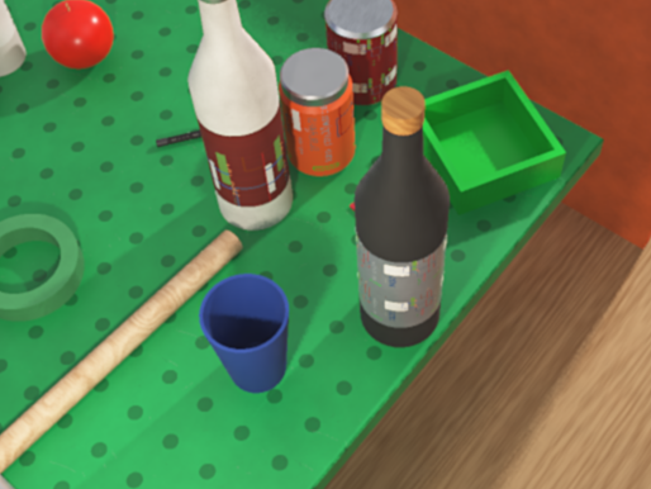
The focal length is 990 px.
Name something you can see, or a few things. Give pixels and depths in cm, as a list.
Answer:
- bottle (237, 109): 85.0 cm
- jar (317, 112): 94.7 cm
- tray (489, 142): 104.5 cm

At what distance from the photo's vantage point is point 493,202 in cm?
100.6

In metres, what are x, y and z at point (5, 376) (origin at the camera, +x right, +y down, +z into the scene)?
(-0.296, 0.123, 0.931)

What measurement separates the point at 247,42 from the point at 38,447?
402 millimetres

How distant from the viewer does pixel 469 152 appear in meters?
1.039

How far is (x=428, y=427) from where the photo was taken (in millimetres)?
1530

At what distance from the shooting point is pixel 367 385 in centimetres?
90.5

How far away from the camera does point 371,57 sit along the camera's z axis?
1.019 meters

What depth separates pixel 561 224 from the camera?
171.8 cm

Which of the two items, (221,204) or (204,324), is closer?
(204,324)

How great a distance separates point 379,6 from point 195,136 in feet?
0.780

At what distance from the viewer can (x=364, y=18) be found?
39.55 inches

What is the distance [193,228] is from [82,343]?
159 mm

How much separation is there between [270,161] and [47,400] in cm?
29.3

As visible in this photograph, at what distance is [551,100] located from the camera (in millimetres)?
1572

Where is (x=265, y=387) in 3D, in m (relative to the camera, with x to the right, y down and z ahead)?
(-0.054, 0.128, 0.897)

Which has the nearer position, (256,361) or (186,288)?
(256,361)
